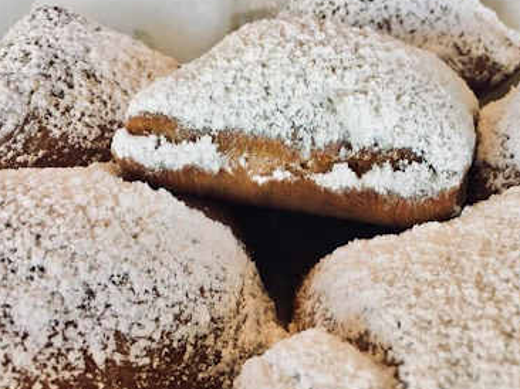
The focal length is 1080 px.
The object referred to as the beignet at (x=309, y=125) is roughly 8.5 centimetres long.
